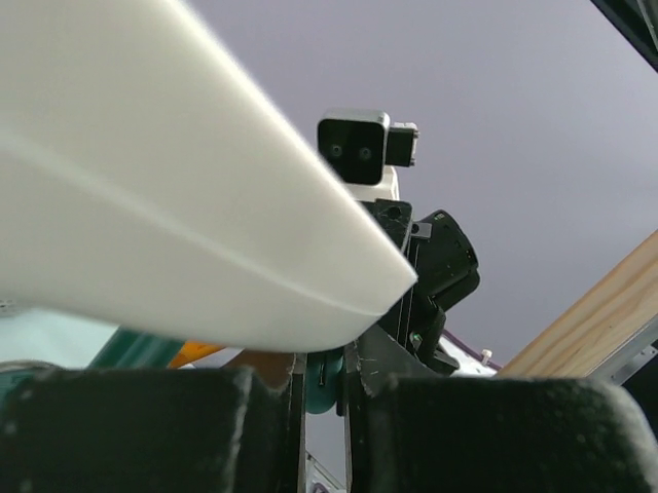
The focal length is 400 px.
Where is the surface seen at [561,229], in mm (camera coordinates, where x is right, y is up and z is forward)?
(375, 33, 677)

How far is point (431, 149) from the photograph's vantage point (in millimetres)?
675

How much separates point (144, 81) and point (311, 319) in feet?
0.190

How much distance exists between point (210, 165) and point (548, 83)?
0.726m

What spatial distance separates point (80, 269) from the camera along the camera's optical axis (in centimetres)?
5.6

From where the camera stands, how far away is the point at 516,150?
66.2 centimetres

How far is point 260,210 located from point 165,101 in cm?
2.2

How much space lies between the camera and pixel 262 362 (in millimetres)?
87

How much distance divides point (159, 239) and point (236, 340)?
30 mm

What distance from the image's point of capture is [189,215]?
0.203 feet

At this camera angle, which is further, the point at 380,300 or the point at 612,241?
the point at 612,241

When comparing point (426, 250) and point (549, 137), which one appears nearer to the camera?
point (426, 250)

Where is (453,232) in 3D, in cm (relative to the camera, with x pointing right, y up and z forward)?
(9.3, 1.3, 31.9)

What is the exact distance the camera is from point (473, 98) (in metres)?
0.655

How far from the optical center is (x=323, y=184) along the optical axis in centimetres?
7.5

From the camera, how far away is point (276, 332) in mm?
88

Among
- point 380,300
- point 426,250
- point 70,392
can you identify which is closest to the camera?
point 70,392
